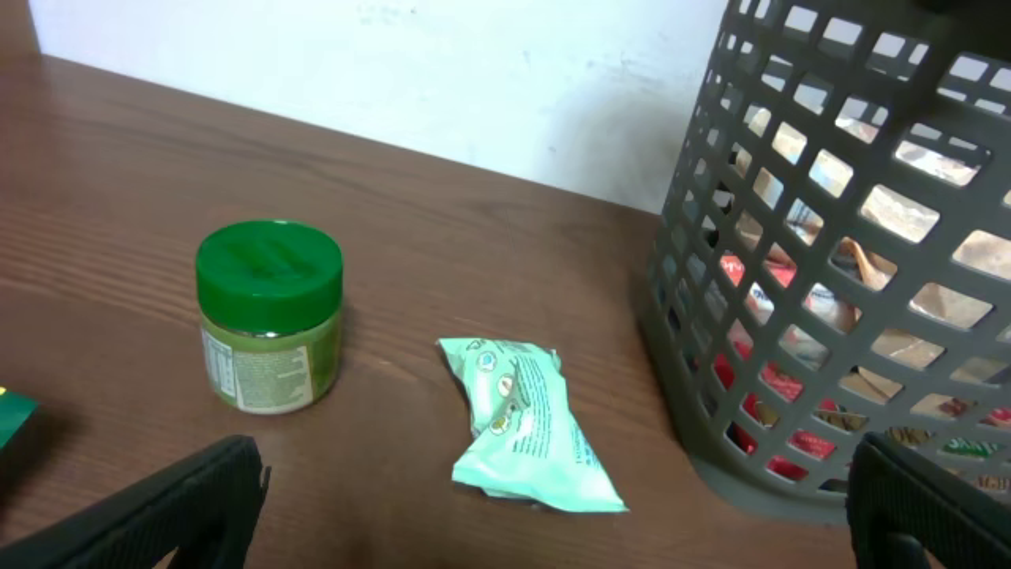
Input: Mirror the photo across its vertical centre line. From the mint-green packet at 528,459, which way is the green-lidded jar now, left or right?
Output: right
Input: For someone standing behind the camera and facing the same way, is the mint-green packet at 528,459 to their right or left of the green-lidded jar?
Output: right
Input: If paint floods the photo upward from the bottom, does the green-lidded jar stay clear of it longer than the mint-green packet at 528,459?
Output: yes
